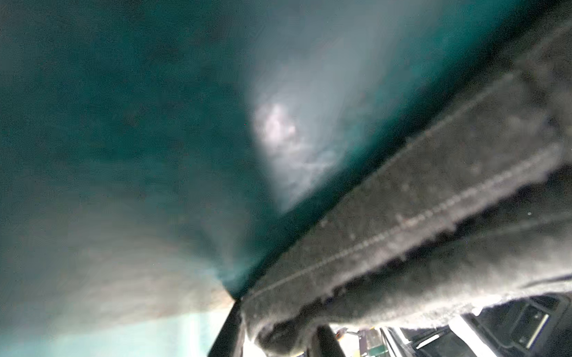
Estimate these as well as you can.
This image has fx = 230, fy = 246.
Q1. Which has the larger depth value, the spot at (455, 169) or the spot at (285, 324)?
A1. the spot at (285, 324)

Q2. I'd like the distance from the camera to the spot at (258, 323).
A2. around 0.077 m

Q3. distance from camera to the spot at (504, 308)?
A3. around 0.215 m

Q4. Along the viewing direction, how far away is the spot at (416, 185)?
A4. around 0.048 m

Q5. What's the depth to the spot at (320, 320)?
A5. around 0.067 m

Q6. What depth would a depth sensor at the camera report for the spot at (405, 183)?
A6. around 0.049 m

